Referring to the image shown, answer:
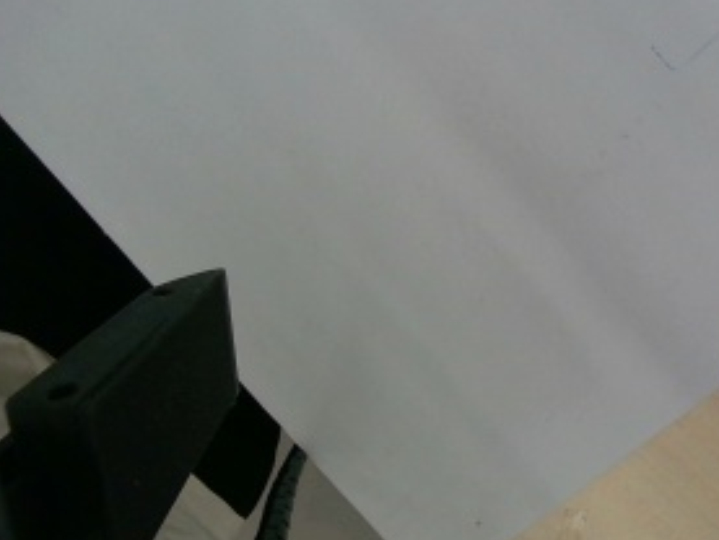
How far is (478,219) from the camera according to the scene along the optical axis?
291 mm

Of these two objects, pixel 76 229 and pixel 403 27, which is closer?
pixel 403 27

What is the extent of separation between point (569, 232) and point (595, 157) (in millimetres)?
40

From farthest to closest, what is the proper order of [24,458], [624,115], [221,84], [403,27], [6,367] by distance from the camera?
1. [6,367]
2. [221,84]
3. [403,27]
4. [624,115]
5. [24,458]

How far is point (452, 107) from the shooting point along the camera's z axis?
286 mm

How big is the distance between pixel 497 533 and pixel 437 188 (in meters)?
0.197

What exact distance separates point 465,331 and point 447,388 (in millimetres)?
34

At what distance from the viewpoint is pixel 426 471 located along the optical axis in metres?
0.318

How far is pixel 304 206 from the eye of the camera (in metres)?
0.313

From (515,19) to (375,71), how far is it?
7.6 centimetres

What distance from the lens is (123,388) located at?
0.067 meters

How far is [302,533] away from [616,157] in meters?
1.091

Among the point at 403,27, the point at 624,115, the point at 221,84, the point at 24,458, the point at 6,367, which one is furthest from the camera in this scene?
the point at 6,367

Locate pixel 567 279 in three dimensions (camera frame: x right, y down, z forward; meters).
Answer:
(0.109, 0.005, 0.284)

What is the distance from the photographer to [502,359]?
0.298 metres

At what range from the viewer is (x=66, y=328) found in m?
0.519

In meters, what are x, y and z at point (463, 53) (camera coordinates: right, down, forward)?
(0.053, -0.110, 0.281)

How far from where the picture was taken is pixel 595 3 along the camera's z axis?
0.261m

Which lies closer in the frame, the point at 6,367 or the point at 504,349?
the point at 504,349

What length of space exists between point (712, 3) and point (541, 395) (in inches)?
8.41

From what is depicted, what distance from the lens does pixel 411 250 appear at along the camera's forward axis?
302 mm

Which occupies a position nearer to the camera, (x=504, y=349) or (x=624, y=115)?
(x=624, y=115)

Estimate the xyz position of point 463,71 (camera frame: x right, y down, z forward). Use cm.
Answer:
(5.3, -10.2, 28.2)
